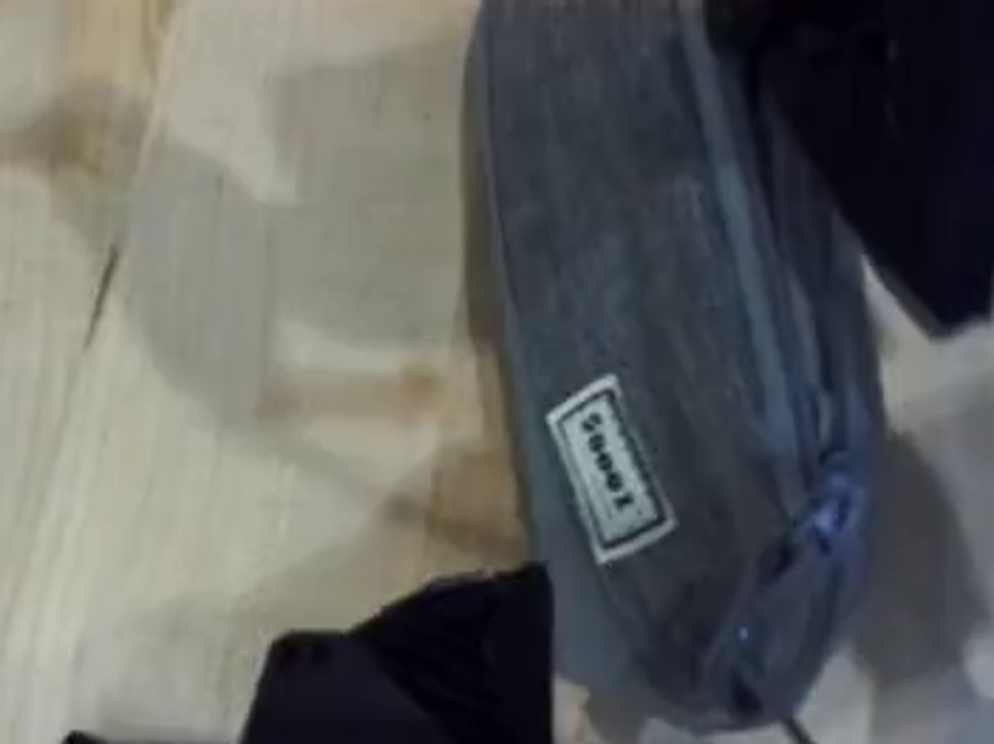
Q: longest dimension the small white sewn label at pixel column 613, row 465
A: roughly 0.037 meters
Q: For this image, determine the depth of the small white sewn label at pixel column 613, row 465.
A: roughly 0.218 meters
